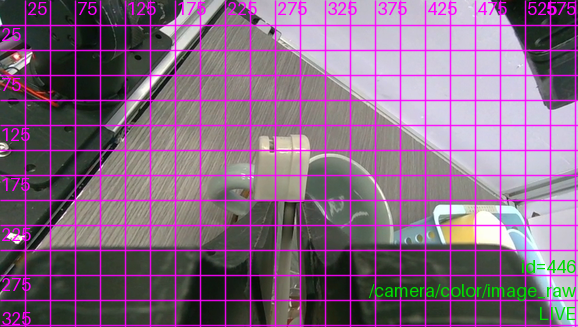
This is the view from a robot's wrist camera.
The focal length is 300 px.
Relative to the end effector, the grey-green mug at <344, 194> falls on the right.
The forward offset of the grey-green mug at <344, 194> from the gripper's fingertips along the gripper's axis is 56mm.
